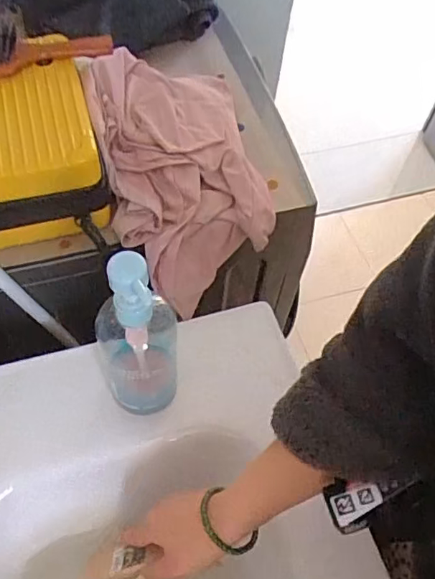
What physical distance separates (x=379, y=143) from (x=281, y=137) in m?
1.375

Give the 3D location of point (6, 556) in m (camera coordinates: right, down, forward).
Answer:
(-0.204, 0.258, 0.481)

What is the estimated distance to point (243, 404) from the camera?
55.9 cm

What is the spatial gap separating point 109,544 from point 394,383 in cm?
35.4

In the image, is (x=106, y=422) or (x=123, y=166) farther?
(x=123, y=166)

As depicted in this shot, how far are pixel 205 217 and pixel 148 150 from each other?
0.097m

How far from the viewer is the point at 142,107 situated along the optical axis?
626 mm

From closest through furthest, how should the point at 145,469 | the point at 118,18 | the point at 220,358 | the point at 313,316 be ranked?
the point at 145,469
the point at 220,358
the point at 118,18
the point at 313,316

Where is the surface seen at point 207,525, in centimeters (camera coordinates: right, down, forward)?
(-0.8, 19.9, 43.2)

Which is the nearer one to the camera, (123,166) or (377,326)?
(377,326)

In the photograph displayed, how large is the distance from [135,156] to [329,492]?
403 millimetres

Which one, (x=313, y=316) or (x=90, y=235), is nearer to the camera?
(x=90, y=235)

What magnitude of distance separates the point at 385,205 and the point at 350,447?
1.464 meters

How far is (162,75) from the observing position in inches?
25.91

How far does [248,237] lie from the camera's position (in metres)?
0.621

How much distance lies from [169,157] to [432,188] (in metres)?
1.411

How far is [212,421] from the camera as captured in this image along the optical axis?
0.547 m

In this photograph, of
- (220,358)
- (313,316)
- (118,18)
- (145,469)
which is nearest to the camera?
(145,469)

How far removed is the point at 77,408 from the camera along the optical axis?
0.540 meters

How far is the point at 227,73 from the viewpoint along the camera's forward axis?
0.735 m

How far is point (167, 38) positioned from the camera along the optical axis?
82.6 cm

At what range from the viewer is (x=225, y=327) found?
59.1 cm

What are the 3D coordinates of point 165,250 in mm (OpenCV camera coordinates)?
(-56, -41, 570)
